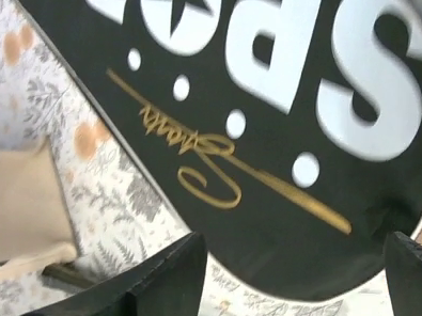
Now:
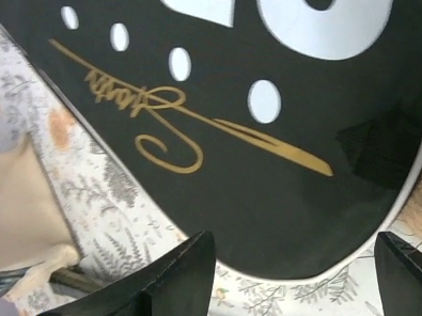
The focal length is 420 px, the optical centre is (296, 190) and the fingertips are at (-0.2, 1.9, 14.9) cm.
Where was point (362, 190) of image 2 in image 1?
[372, 247]
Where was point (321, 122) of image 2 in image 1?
[350, 197]
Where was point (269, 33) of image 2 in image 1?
[321, 124]
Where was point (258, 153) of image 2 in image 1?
[291, 206]
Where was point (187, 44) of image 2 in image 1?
[246, 111]
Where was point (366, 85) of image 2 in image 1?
[388, 181]
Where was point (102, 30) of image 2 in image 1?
[165, 79]
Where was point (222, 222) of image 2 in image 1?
[248, 250]
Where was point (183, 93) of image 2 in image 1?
[233, 146]
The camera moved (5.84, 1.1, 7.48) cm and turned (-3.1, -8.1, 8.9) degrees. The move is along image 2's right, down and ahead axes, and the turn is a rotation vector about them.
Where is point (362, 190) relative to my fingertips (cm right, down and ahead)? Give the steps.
Same point in image 1: (372, 247)
Lens distortion: small
With the camera's turn undone = (372, 247) rotated by (3.1, 8.1, -8.9) degrees = (441, 208)
Parallax in x = 441 - 362 = 79 px
Pixels from centre = 441 - 296 = 145 px
Depth = (focal length · move right - pixels from centre · move ahead) / parallax = (420 · 5.84 - 145 · 7.48) / 79 = (2452.8 - 1084.6) / 79 = 1368.2 / 79 = 17.3 cm
Right of the camera = (x - centre x) · depth / focal length = (362 - 296) · 17.3 / 420 = 2.7 cm
Down from the camera = (y - centre y) · depth / focal length = (190 - 190) · 17.3 / 420 = 0.0 cm
From the fingertips = (right, down, depth) - fingertips = (2.7, 0.0, 17.3) - (-0.2, 1.9, 14.9) = (2.9, -1.9, 2.4) cm
If I closed now, would that point be between the fingertips? no
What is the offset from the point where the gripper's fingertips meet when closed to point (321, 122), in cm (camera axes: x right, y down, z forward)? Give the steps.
Same point in image 1: (350, 197)
Lens distortion: small
With the camera's turn undone = (350, 197) rotated by (3.1, 8.1, -8.9) degrees = (410, 161)
Parallax in x = 410 - 321 = 89 px
Pixels from centre = 410 - 296 = 114 px
Depth = (focal length · move right - pixels from centre · move ahead) / parallax = (420 · 5.84 - 114 · 7.48) / 89 = (2452.8 - 852.72) / 89 = 1600.08 / 89 = 18.0 cm
Right of the camera = (x - centre x) · depth / focal length = (321 - 296) · 18.0 / 420 = 1.1 cm
Down from the camera = (y - centre y) · depth / focal length = (122 - 190) · 18.0 / 420 = -2.9 cm
From the fingertips = (right, down, depth) - fingertips = (1.1, -2.9, 18.0) - (-0.2, 1.9, 14.9) = (1.3, -4.8, 3.1) cm
If I closed now, would that point be between the fingertips? no
